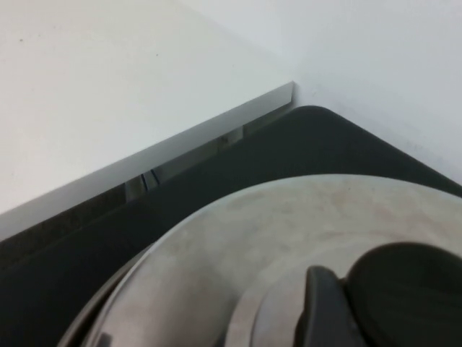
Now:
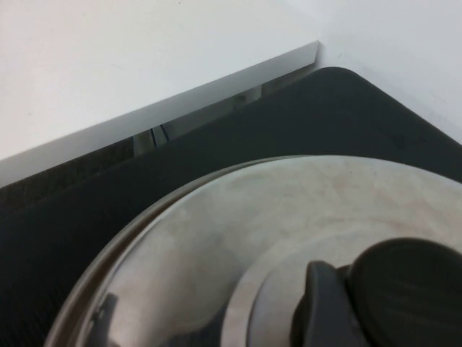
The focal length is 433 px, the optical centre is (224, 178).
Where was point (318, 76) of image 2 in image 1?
[297, 114]
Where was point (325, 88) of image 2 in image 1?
[305, 125]
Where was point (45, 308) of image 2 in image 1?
out of view
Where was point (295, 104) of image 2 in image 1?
[277, 141]
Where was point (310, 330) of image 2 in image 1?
on the gripper
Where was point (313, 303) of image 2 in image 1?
on the gripper
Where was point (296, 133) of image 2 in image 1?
[279, 169]
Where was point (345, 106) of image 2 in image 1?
[324, 140]
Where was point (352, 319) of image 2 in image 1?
on the gripper
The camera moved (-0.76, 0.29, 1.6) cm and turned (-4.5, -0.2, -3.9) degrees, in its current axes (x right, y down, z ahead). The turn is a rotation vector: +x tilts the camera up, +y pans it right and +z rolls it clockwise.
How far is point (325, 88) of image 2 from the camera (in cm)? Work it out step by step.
In image 1: (305, 125)
Lens distortion: small
Without the rotation = (305, 125) rotated by (4.5, 0.2, 3.9) degrees = (312, 96)
Shift in x = 312 − 325 = -13 px
Pixels from centre = 312 − 224 = 88 px
Depth = (focal length × move right − pixels from centre × move ahead) / shift = (433 × (-0.76) − 88 × 1.6) / (-13) = (-329.08 − 140.8) / (-13) = -469.88 / (-13) = 36.1 cm
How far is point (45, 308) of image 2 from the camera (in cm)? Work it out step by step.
In image 1: out of view, so can't triangulate
Estimated depth ≈ 23.7 cm
